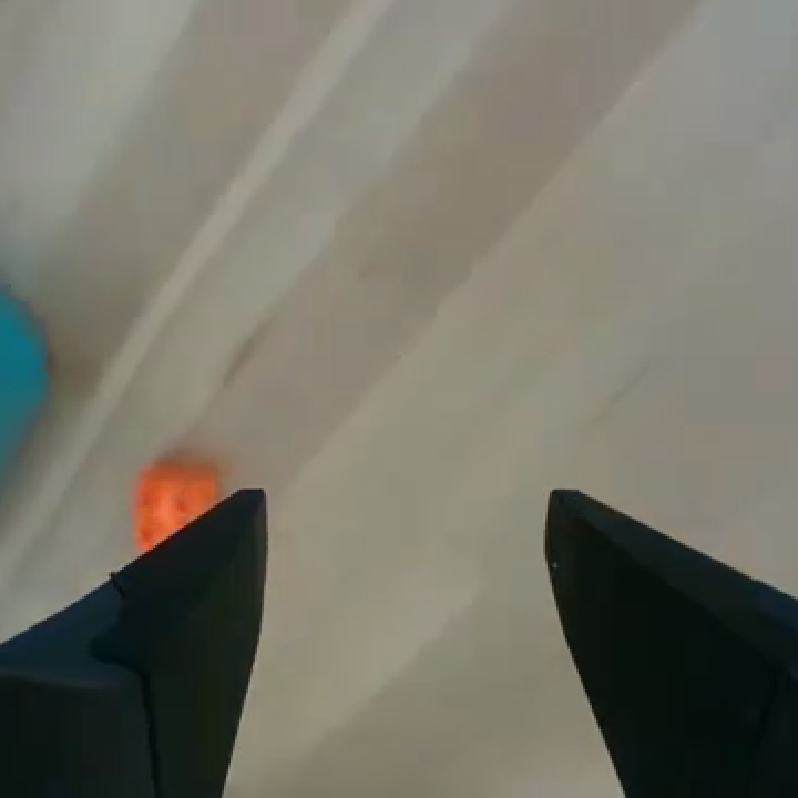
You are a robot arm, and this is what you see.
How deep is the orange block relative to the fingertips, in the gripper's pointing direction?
0.176 m
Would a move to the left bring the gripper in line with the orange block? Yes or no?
yes
